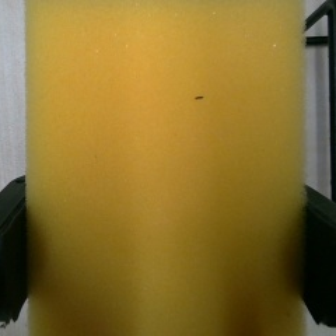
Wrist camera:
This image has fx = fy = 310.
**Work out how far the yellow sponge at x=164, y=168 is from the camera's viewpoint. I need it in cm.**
Around 6.1 centimeters.

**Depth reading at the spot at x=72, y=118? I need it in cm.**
Estimated at 5.9 centimeters.

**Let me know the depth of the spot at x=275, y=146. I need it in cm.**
Roughly 6.6 centimeters from the viewpoint.

